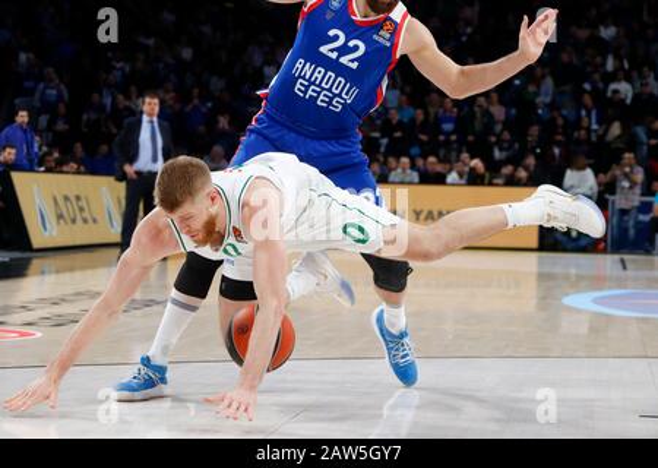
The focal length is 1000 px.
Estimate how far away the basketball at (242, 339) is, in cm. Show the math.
Opposite edges: (225, 337), (296, 337)
True span ≈ 29.0 cm
Apparent span = 296 - 225 = 71 px
Distance from the camera = focal length * true span / apparent span = 1000 * 29.0 / 71 = 408.5 cm
